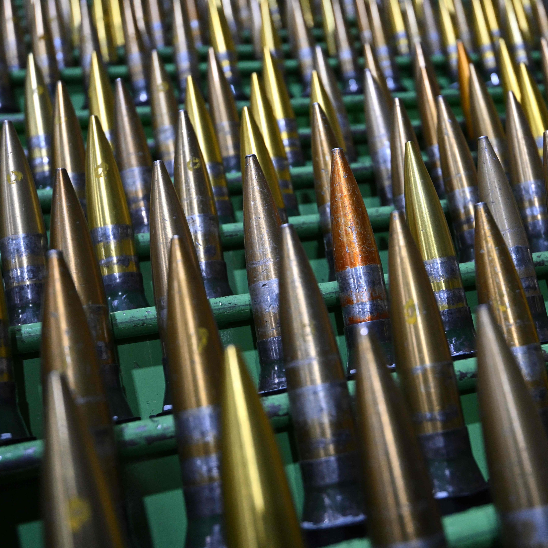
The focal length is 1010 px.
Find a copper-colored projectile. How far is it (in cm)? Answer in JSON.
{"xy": [316, 395], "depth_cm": 17.2}
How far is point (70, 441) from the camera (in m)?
0.15
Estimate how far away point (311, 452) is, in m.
0.17
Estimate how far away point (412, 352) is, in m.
0.18
